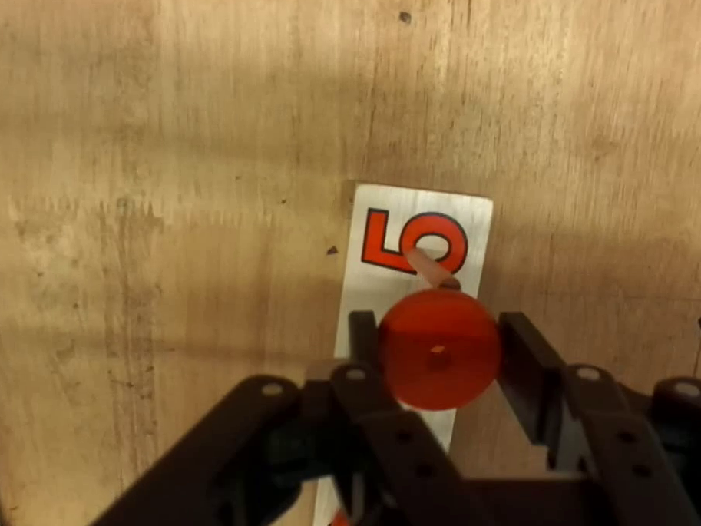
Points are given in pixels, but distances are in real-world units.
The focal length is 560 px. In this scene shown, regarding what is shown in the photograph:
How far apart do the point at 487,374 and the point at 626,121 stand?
0.420 ft

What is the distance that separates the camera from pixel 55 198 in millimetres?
218

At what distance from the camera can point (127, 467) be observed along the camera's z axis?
0.245 metres

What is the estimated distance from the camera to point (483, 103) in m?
0.220

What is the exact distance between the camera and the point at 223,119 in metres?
0.215

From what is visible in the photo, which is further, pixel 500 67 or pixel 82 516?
pixel 82 516

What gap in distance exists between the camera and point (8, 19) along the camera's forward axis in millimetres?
203

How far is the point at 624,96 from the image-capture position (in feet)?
0.730

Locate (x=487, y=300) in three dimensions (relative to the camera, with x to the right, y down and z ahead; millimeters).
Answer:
(57, 16, 237)

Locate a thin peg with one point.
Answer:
(430, 266)

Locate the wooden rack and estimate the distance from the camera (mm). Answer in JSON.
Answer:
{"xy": [374, 290], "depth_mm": 231}

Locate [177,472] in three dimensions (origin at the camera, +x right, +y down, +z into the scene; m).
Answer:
(-0.029, 0.035, 0.092)

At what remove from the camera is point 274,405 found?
0.112 metres

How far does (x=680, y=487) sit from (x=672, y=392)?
3.8 cm

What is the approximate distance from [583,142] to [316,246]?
0.113 m

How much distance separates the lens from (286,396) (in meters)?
0.115

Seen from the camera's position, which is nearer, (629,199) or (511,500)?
(511,500)

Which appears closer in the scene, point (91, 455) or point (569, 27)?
point (569, 27)

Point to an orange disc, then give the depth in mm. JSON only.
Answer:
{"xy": [439, 322], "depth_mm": 161}

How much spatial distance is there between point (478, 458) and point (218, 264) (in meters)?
0.144
